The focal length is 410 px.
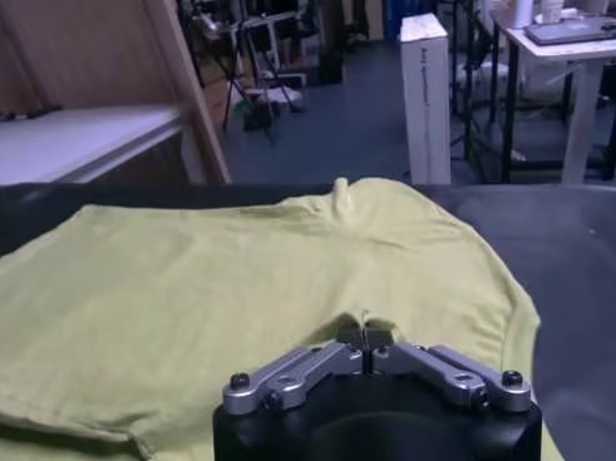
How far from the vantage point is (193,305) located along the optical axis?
393 mm

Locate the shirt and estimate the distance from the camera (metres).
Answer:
(215, 288), 0.409 metres

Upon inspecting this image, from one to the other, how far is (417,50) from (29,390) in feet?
3.27

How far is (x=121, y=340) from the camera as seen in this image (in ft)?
1.21

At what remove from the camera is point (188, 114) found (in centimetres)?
125.6

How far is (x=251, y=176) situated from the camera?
9.378 feet

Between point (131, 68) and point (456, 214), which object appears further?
point (131, 68)

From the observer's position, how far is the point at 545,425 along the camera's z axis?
0.23 metres

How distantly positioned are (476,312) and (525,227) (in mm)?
140

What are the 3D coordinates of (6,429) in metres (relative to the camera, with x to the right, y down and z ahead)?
(-0.217, 0.144, 0.313)

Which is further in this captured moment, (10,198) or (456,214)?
(10,198)

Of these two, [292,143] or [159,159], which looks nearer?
[159,159]

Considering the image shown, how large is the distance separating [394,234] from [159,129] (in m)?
0.91

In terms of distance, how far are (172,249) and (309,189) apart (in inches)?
7.60

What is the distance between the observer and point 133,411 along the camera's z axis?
0.977 ft

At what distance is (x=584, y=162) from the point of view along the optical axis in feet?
4.02

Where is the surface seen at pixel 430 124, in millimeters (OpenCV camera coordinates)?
(329, -282, 1081)

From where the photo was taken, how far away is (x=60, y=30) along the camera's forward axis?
1.50 meters
